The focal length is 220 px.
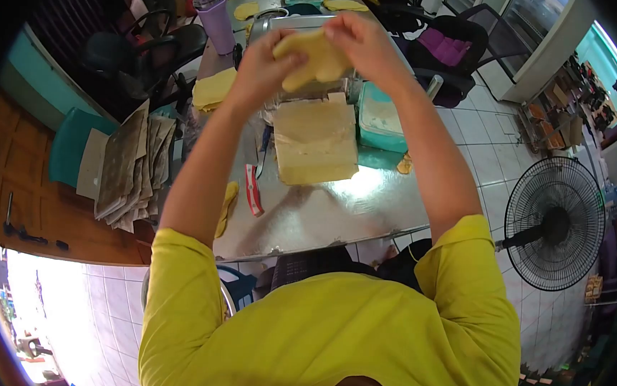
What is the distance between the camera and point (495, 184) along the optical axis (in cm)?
113.1

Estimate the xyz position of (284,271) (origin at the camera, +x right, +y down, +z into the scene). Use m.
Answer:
(-0.060, 0.193, 0.515)

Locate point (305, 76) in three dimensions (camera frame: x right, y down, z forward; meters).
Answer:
(-0.005, -0.176, 0.300)

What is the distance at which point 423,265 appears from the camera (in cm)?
27.6

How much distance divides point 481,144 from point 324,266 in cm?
146.9

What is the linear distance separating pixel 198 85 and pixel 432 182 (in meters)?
0.62

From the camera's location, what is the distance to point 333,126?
0.45 meters

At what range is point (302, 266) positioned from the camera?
1.674 feet

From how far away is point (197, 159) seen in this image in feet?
0.78

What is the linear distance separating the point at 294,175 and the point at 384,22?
1.26m

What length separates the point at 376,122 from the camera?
1.687 ft

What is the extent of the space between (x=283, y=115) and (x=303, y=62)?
8.13 inches

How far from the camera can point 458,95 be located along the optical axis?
763 mm

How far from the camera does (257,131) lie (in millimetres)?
512

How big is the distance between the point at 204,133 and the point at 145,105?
754 millimetres

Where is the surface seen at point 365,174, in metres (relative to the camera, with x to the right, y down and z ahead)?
(0.450, -0.144, 1.715)

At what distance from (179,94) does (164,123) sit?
0.81m

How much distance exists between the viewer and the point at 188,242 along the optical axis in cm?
24.6
